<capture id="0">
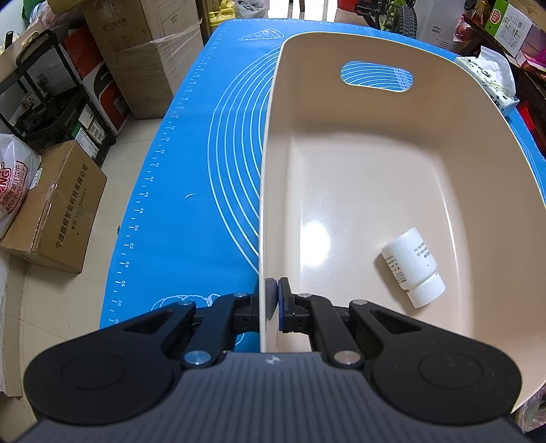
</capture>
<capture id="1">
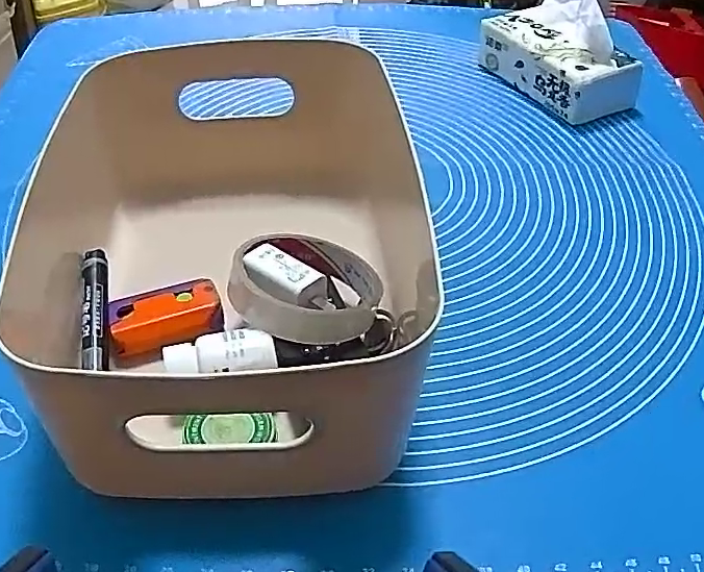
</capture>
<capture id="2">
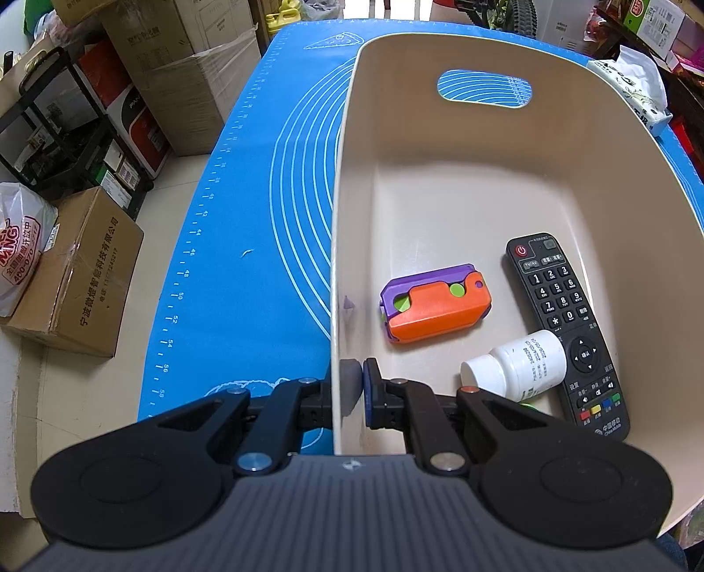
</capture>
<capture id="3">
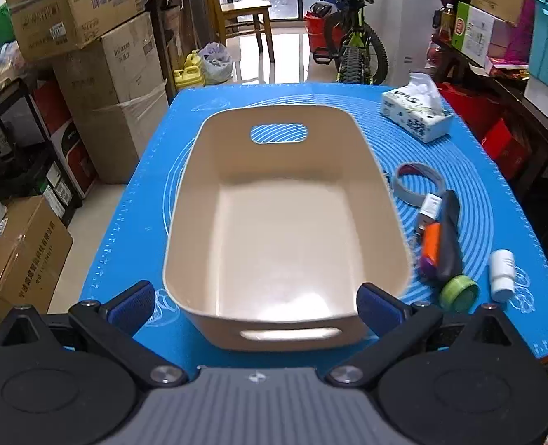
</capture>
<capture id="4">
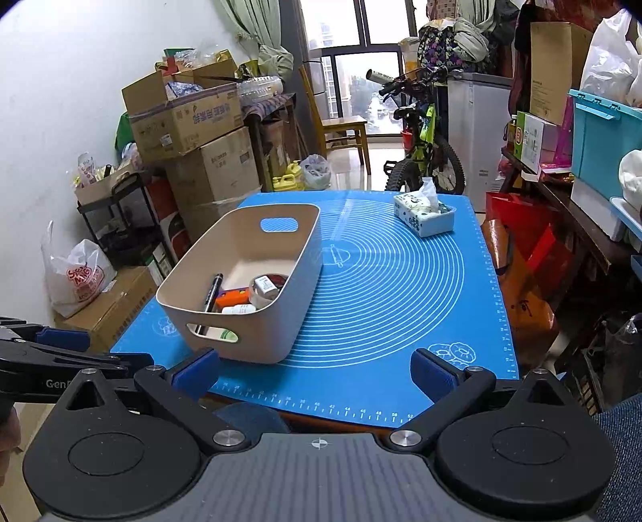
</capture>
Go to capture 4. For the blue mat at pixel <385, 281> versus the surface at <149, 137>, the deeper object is the surface at <149, 137>.
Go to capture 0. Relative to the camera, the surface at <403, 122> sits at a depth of 26 cm.
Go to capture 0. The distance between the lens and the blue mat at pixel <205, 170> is 26 cm.
